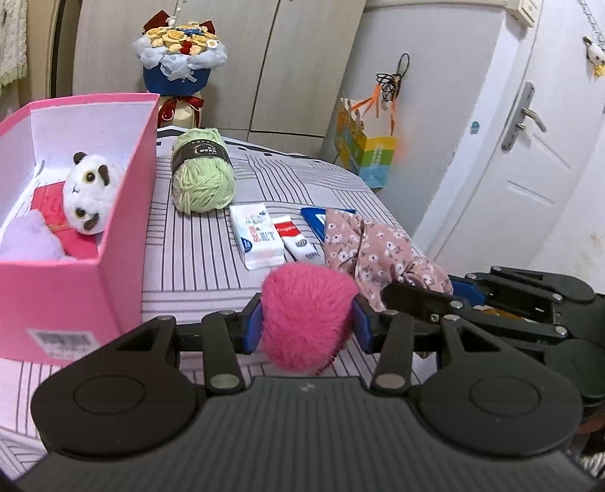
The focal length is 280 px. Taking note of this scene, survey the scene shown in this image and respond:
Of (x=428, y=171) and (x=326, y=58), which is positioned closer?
(x=428, y=171)

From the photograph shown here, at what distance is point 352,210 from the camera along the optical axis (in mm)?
397

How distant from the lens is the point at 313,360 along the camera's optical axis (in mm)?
130

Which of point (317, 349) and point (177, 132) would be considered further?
point (177, 132)

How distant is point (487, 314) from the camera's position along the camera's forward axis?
0.383ft

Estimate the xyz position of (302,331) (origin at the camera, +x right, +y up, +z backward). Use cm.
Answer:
(-0.1, -4.7, -13.0)

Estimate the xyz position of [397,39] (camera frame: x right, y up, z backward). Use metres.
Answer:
(0.322, 0.673, -0.773)

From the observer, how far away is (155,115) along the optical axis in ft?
0.887

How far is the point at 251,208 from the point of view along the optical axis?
1.041 ft

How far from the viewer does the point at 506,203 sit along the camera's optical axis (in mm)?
783

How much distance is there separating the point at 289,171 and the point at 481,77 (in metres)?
0.531

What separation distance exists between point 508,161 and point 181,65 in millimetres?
943

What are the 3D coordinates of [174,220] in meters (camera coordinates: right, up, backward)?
(-0.146, 0.014, -0.294)

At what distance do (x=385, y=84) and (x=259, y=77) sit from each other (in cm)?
45.9

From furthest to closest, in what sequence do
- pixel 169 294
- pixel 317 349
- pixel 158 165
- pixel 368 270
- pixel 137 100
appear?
pixel 158 165 > pixel 137 100 > pixel 169 294 > pixel 368 270 > pixel 317 349

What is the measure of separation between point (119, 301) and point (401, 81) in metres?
0.927

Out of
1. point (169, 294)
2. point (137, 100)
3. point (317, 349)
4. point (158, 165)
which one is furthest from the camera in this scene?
point (158, 165)

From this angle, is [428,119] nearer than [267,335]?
No

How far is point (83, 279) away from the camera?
92mm

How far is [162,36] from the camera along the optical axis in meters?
0.525

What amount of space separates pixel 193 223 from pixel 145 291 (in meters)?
0.107

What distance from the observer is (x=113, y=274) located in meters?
0.117

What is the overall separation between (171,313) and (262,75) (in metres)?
0.969
